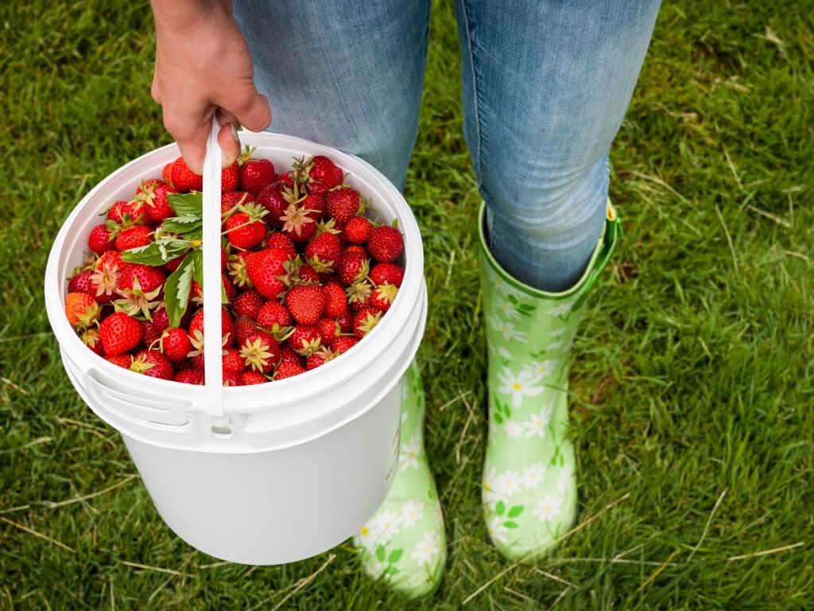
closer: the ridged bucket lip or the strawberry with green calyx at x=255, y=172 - the ridged bucket lip
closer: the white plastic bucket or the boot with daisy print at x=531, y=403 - the white plastic bucket
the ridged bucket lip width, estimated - 0.25m
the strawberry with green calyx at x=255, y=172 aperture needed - 0.03m
